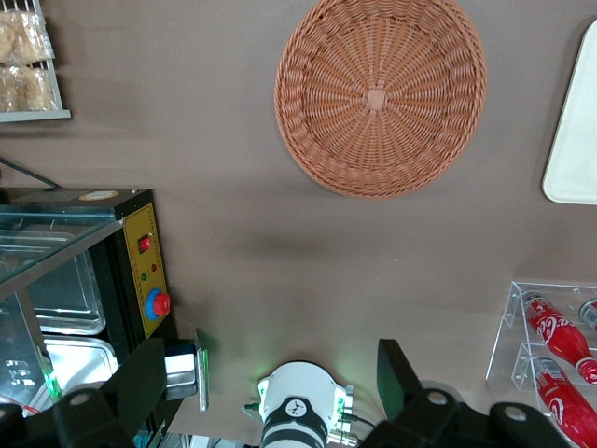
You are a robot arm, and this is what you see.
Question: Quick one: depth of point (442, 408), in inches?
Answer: ~3.9in

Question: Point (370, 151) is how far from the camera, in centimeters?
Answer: ~57.3cm

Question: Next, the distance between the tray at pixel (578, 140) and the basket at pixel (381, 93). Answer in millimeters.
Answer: ~304mm

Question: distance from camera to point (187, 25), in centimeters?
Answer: ~55.4cm

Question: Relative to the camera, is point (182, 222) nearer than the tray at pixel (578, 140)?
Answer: No

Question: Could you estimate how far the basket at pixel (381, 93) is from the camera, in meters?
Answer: ~0.543m

